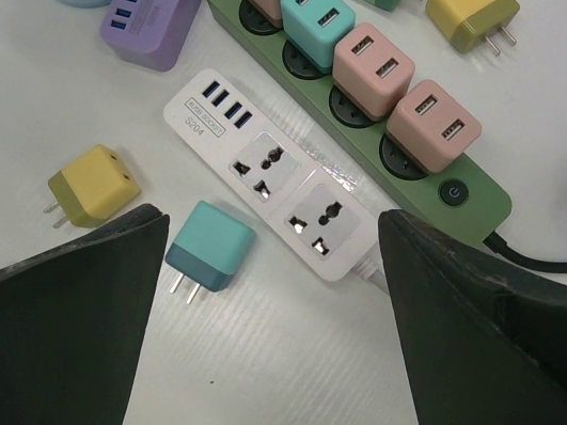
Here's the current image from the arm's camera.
**Which object is more distant from the gripper's fingertips, the yellow plug at x=94, y=185 or the teal plug at x=208, y=251?**
yellow plug

**If the robot picked up the white power strip, would it need to carry it left or right to reach the teal plug at x=208, y=251?**
left

